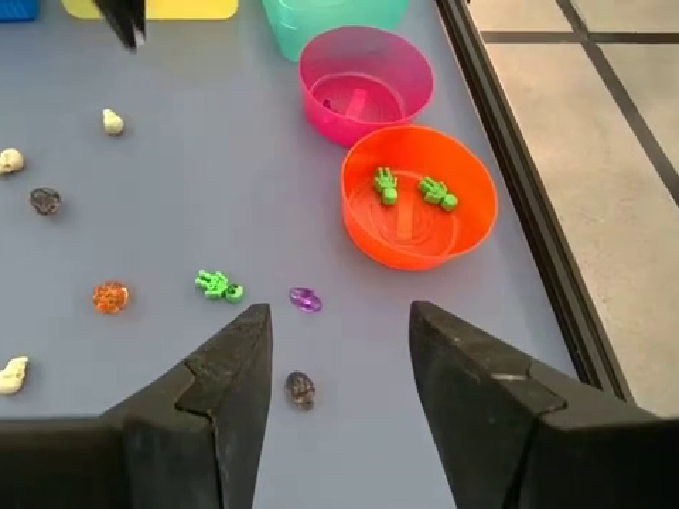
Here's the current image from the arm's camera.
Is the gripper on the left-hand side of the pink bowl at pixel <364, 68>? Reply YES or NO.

YES.

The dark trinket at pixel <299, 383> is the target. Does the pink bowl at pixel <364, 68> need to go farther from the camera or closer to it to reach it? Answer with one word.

closer

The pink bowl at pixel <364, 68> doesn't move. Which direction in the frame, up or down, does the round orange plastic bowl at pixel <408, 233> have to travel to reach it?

up

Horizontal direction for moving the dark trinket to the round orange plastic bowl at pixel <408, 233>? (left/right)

right

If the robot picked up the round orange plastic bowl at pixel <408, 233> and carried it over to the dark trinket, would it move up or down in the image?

down

